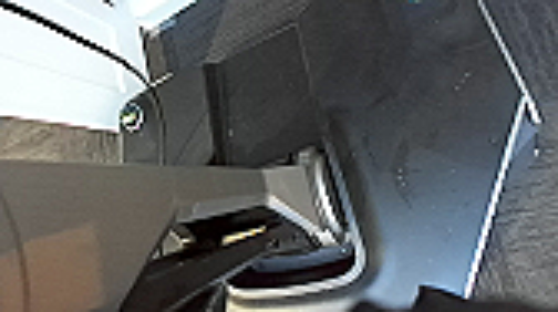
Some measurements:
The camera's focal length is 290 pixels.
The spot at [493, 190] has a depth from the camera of 32.8 centimetres.
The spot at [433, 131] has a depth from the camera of 36.3 centimetres.
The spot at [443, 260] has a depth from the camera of 33.7 centimetres.
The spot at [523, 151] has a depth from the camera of 34.4 centimetres.
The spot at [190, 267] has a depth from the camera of 16.4 centimetres.
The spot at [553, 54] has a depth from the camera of 52.4 centimetres.
